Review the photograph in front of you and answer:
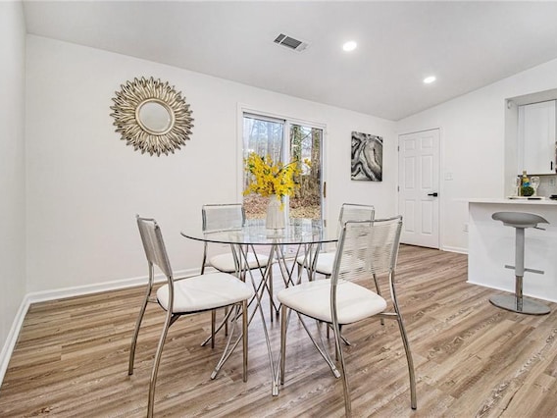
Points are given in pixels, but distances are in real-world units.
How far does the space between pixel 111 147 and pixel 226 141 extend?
1269 mm

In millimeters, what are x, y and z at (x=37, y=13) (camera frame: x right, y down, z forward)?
(-1936, -1573, 2465)

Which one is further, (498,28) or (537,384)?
(498,28)

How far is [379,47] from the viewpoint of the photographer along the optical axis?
3.39 metres

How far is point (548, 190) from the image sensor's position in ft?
14.9

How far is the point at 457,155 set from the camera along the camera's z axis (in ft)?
16.4

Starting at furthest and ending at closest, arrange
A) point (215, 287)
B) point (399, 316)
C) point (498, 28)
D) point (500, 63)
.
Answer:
point (500, 63)
point (498, 28)
point (215, 287)
point (399, 316)

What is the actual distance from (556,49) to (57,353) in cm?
589

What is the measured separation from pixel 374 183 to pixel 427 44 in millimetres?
2557

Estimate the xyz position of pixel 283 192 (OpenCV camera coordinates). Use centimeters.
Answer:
(4, -11, 211)

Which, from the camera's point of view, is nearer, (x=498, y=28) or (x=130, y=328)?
(x=130, y=328)

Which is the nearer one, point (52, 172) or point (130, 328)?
point (130, 328)

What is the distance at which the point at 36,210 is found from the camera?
275 cm

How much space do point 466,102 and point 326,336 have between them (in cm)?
459

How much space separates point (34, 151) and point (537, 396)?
155 inches

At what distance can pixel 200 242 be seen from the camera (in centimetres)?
362

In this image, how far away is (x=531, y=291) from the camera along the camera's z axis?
2.95 meters

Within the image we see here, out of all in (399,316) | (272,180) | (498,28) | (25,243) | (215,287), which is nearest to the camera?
(399,316)

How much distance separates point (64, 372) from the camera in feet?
5.60

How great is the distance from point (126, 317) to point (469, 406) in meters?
2.35

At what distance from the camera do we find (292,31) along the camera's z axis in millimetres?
2980

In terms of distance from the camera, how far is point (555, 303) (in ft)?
8.96

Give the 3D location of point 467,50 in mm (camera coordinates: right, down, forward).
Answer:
(2238, -1876, 3594)
